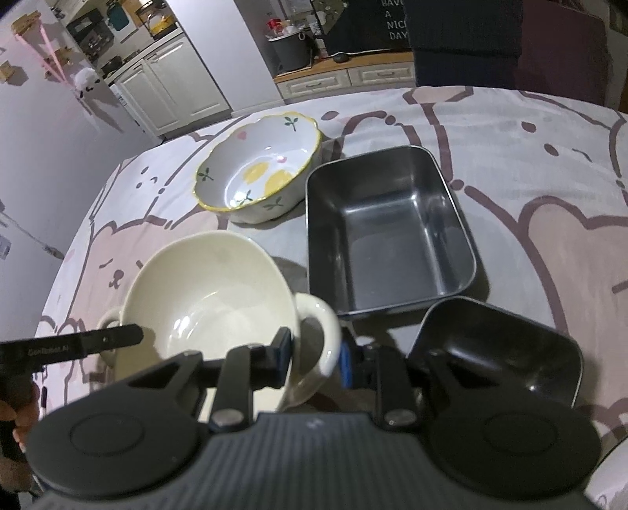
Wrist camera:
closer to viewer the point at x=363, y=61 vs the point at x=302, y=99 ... point at x=363, y=61
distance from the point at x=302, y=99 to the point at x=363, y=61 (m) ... 0.54
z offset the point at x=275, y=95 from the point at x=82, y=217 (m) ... 1.12
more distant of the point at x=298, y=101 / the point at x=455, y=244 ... point at x=298, y=101
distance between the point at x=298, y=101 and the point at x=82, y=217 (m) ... 1.67
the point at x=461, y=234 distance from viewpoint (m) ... 0.17
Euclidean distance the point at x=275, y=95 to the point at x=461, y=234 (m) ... 2.11
